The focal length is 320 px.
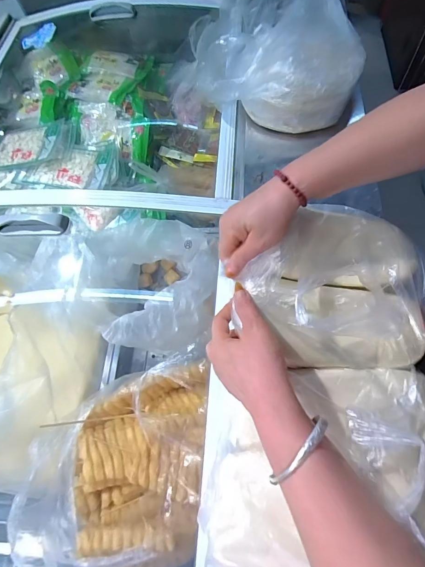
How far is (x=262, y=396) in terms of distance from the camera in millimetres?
304

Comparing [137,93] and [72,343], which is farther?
[137,93]

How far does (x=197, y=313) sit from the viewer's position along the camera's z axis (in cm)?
66.0

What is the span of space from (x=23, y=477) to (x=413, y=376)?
0.62 metres

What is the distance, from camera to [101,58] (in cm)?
84.8

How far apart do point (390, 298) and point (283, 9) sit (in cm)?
73.7

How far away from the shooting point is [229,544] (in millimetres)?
330

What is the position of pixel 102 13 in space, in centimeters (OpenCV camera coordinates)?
(-27.1, -66.2, 72.0)

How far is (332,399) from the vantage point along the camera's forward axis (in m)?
0.38

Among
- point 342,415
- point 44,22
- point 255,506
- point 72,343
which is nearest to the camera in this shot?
point 255,506

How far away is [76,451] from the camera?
1.831 ft

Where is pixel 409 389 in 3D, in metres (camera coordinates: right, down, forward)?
(0.217, 0.112, 0.366)

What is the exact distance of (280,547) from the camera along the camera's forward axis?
1.073ft

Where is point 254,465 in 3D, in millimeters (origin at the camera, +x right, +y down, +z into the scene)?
(45, 183, 366)

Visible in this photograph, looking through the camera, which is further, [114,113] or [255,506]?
[114,113]

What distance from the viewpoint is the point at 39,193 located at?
1.840ft

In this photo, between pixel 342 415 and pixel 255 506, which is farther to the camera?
pixel 342 415

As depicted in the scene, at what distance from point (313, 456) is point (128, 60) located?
103.4cm

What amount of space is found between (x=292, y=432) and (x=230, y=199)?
0.38 meters

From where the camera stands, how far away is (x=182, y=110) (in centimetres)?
89.0

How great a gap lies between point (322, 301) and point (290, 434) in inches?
7.07

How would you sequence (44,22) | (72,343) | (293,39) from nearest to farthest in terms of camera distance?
(293,39) → (72,343) → (44,22)

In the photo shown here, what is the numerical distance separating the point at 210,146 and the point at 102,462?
28.60 inches
